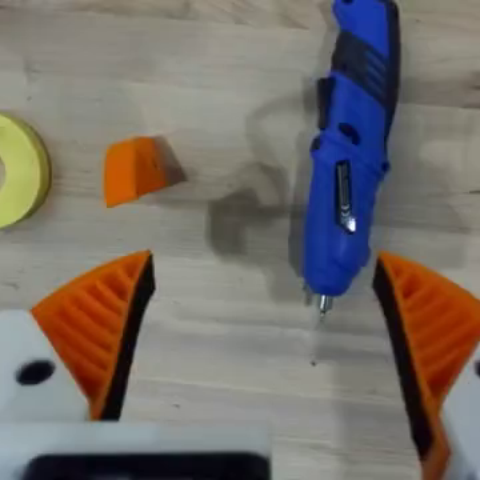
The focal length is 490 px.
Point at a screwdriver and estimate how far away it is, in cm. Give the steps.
Location: (348, 160)
Edges: (309, 152), (387, 160)
Apparent size = sqrt((387 - 309)**2 + (160 - 152)**2) = 78 px
Actual size ~ 5.4 cm
Depth = focal length * actual size / apparent size = 490 * 5.4 / 78 = 33.9 cm
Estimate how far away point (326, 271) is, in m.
0.341
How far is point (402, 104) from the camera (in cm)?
35.9
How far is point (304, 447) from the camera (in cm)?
41.6
